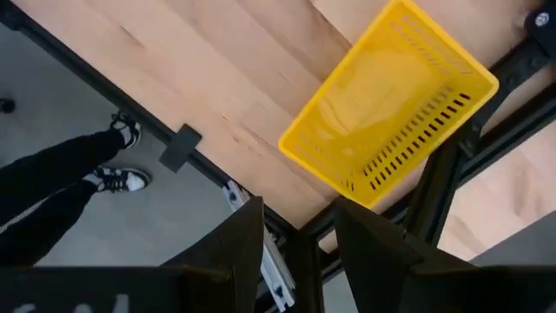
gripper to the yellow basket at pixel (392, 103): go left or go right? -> right
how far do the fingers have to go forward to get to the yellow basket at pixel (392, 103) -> 19.3 centimetres
